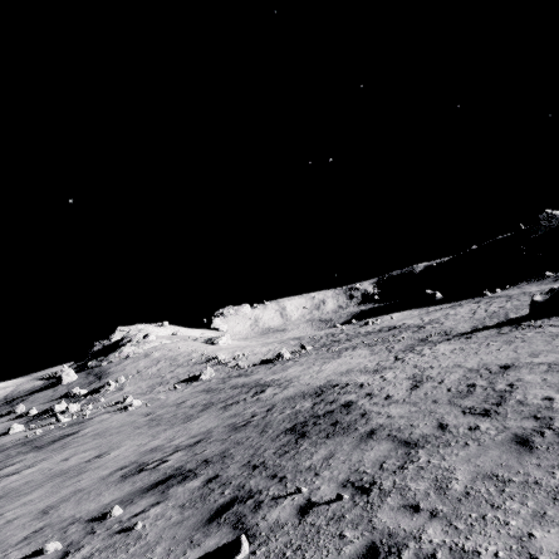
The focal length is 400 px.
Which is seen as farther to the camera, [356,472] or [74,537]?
[74,537]

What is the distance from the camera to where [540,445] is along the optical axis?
22.4 feet

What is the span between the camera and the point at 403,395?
1425cm

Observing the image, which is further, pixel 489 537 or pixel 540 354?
pixel 540 354

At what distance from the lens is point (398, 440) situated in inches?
370

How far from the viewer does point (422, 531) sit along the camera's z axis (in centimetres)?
532

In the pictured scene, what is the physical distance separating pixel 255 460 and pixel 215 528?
3739mm

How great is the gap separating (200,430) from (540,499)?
1550cm

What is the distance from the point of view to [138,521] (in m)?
8.69

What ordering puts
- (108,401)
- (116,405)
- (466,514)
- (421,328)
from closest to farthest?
(466,514) < (421,328) < (116,405) < (108,401)

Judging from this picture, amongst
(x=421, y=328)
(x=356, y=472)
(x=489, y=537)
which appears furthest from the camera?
(x=421, y=328)

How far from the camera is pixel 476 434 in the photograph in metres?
8.31

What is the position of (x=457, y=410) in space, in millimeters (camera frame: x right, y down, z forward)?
(4780, 3472, 10470)

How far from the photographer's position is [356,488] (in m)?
7.43

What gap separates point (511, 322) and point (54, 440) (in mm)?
35026

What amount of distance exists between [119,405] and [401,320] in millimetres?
44243

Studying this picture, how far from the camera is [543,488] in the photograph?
17.9ft

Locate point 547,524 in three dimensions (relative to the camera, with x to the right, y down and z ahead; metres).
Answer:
(3.18, 2.89, 4.64)

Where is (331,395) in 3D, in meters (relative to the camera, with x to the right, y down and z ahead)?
(2.47, 5.28, 18.58)

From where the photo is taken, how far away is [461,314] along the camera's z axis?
4796 cm

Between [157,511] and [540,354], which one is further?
[540,354]

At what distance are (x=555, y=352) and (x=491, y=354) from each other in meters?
3.40

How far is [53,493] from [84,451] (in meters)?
7.70
